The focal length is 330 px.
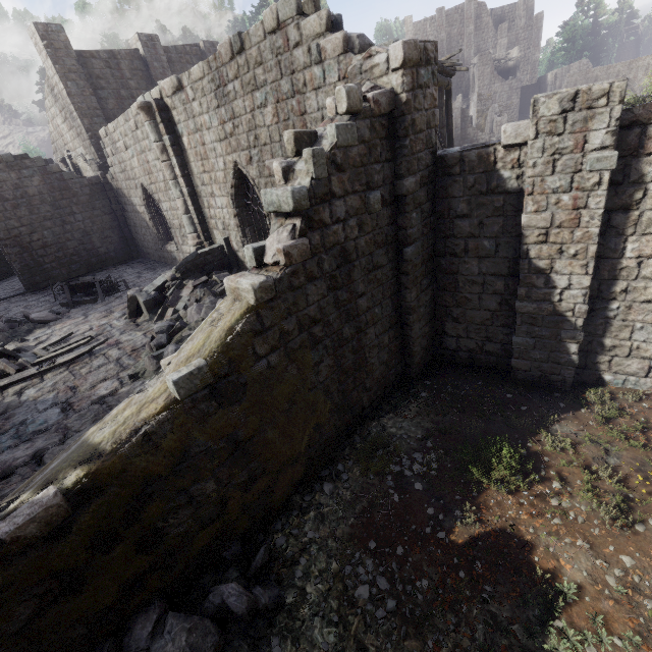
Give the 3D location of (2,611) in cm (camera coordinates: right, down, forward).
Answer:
(-334, 295, 336)

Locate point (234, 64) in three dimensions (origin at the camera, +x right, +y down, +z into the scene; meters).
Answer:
(-2.43, -6.96, 8.69)

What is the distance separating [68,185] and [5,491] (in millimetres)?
18755

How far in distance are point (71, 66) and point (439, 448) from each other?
2470cm

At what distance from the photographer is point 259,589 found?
5.01 meters

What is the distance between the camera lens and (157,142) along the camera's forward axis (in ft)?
40.1

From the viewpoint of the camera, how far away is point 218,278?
38.7 feet

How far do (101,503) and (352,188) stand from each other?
6071mm

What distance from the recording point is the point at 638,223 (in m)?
6.25

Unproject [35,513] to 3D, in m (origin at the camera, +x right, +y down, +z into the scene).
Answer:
(-3.07, 1.99, 3.44)

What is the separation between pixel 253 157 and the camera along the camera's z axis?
984cm

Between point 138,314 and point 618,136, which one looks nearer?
point 618,136

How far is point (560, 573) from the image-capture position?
4.85 m

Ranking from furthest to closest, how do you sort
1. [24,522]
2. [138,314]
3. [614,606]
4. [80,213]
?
1. [80,213]
2. [138,314]
3. [614,606]
4. [24,522]

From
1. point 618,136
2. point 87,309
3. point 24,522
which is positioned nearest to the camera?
point 24,522

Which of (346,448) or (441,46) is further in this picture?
(441,46)

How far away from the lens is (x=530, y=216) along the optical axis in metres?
6.66

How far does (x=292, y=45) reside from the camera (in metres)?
7.33

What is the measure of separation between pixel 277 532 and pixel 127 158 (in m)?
17.5

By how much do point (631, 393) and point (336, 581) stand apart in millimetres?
7735

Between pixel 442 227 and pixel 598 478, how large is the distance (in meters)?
5.98

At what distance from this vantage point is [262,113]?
8828 mm

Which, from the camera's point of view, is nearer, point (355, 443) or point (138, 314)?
point (355, 443)
